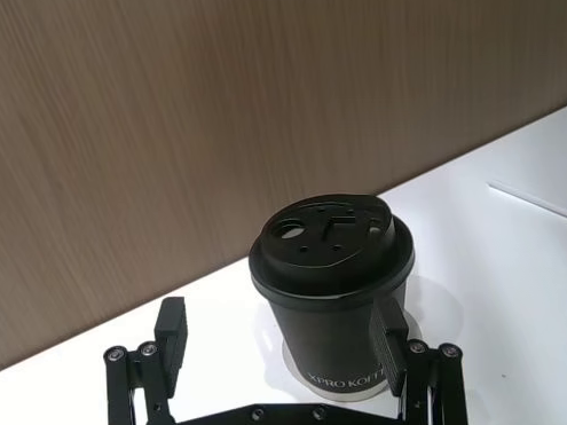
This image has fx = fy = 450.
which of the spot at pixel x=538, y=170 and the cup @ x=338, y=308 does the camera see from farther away spot at pixel x=538, y=170
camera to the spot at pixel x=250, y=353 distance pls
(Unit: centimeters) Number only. 32.0
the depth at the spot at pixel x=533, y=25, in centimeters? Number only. 50.3
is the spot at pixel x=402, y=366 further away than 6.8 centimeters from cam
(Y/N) Y
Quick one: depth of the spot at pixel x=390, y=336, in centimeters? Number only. 16.1
